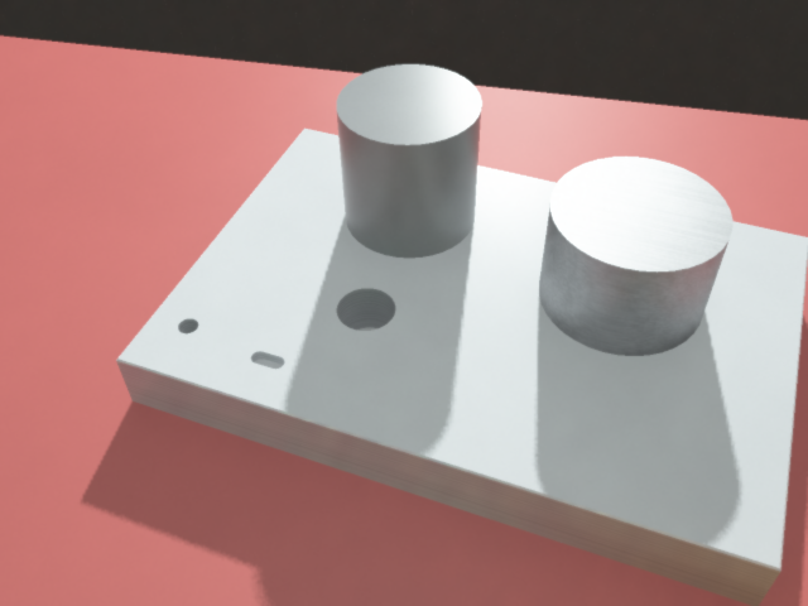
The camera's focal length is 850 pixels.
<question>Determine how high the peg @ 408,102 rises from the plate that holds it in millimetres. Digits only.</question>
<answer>46</answer>
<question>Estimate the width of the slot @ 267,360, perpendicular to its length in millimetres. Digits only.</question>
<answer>5</answer>
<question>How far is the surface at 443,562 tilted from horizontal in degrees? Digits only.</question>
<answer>0</answer>
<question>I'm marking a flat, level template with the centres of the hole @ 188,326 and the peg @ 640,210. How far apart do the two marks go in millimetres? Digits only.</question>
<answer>137</answer>
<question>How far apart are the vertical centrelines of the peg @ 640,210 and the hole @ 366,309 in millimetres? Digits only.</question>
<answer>81</answer>
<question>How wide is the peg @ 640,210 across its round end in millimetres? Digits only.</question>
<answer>52</answer>
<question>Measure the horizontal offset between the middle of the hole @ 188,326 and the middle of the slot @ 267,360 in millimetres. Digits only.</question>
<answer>30</answer>
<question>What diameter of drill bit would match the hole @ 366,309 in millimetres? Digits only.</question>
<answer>19</answer>
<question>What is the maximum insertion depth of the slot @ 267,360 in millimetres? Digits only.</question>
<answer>4</answer>
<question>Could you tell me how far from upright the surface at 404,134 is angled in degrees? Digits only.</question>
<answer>90</answer>
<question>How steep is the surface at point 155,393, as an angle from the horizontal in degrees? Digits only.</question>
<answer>90</answer>
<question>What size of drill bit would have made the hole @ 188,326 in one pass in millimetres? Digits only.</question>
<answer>6</answer>
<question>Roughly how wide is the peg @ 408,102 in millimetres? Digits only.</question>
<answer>46</answer>
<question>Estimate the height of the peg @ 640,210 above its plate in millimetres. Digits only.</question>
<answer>35</answer>
